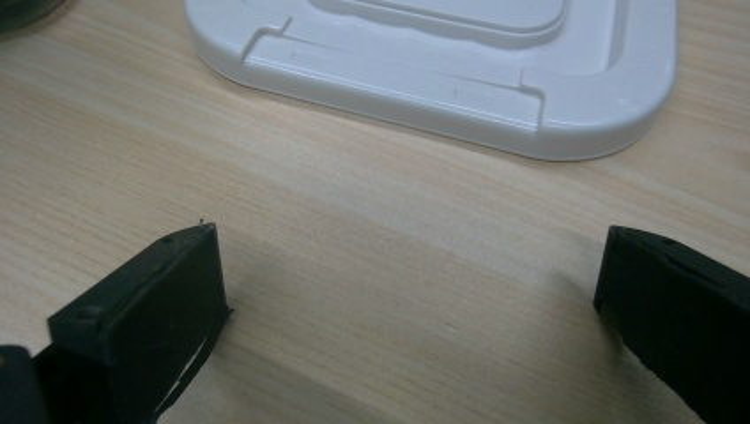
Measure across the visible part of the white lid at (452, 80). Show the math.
Actual size ≈ 13.7 cm
Opposite edges: (234, 80), (673, 80)
Size in the image = 673 - 234 = 439 px
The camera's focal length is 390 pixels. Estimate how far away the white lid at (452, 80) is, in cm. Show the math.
Depth = focal length * actual size / size in the image = 390 * 13.7 / 439 = 12.2 cm
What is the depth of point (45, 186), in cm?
11.3
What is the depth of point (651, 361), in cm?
7.1
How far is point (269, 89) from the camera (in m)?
0.13
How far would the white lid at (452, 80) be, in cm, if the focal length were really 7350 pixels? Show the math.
Depth = focal length * actual size / size in the image = 7350 * 13.7 / 439 = 229.4 cm
